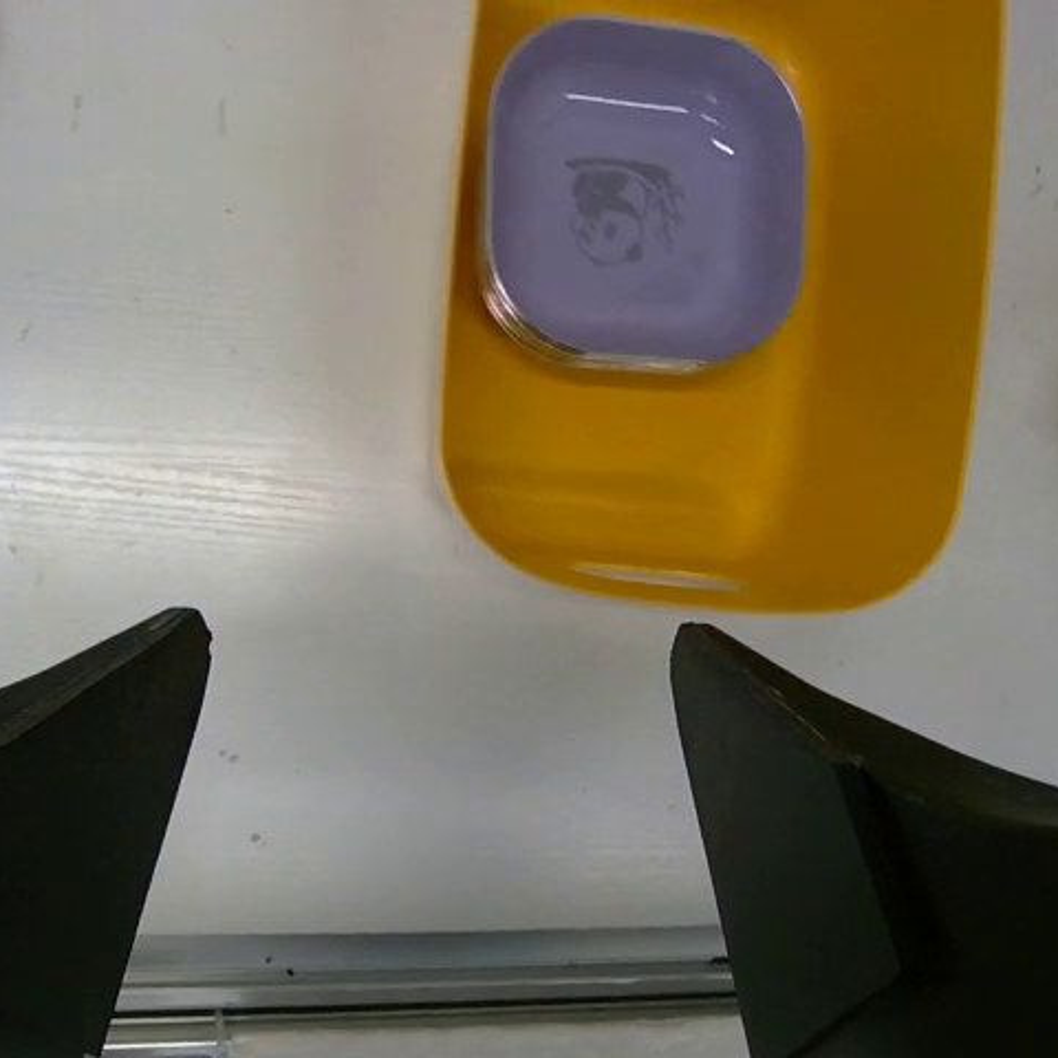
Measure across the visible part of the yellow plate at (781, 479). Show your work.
True size: about 22.5 cm
Opposite edges: (453, 274), (983, 313)
Size in pixels = sqrt((983 - 453)^2 + (313 - 274)^2) = 531 px
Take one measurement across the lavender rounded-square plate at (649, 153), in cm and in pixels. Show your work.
True size: about 13.8 cm
Opposite edges: (488, 186), (803, 202)
Size in pixels = sqrt((803 - 488)^2 + (202 - 186)^2) = 315 px
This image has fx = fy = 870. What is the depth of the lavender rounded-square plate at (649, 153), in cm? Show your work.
Depth = focal length * true size / size in pixels = 870 * 13.8 / 315 = 38.1 cm
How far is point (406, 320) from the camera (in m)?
0.411
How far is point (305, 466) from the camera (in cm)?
40.3
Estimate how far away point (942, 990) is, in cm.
6.7
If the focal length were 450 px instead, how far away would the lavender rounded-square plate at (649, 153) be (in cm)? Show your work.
Depth = focal length * true size / size in pixels = 450 * 13.8 / 315 = 19.7 cm
